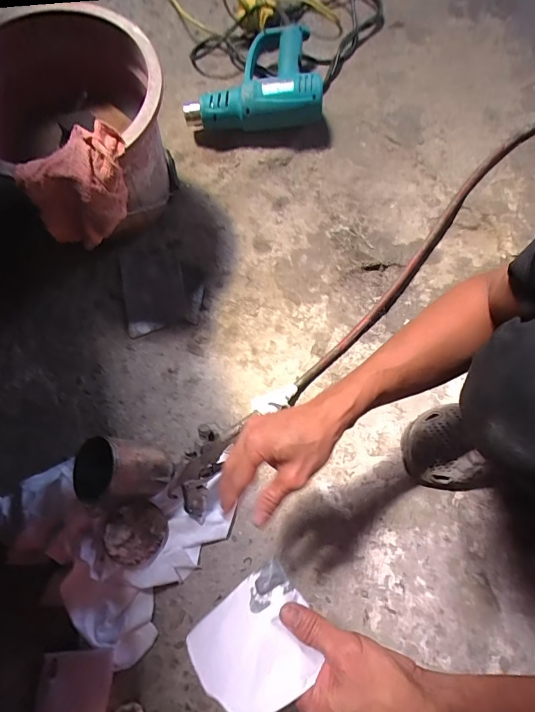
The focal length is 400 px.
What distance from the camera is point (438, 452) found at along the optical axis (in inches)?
21.75

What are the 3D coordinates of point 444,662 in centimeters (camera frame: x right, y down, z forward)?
(23.1, 40.1, 52.2)

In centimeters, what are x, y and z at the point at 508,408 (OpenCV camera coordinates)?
(14.6, 3.2, 24.1)

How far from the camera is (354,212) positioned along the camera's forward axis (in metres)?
0.72

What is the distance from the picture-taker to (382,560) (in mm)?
552

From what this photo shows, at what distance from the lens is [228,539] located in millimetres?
563

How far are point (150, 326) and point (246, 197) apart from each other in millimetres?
292

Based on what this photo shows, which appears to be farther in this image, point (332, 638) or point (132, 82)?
point (132, 82)

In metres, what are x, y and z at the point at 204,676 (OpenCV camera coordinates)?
(-0.050, 0.255, 0.317)

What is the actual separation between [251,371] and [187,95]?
545 millimetres

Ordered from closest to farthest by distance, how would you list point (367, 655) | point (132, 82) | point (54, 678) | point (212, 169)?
1. point (367, 655)
2. point (54, 678)
3. point (132, 82)
4. point (212, 169)

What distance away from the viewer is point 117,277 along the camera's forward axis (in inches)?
26.17

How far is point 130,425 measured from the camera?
609 mm

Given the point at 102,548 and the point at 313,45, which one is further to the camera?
the point at 313,45

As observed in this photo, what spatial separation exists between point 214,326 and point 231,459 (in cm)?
31.6

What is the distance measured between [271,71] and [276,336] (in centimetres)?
52.6

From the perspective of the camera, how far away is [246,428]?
38.7cm

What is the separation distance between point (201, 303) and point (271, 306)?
11.9cm

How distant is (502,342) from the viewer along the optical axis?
0.27 meters

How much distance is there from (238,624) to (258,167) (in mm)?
693

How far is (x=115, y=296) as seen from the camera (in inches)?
25.96

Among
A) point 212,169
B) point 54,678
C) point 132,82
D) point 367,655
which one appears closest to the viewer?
point 367,655
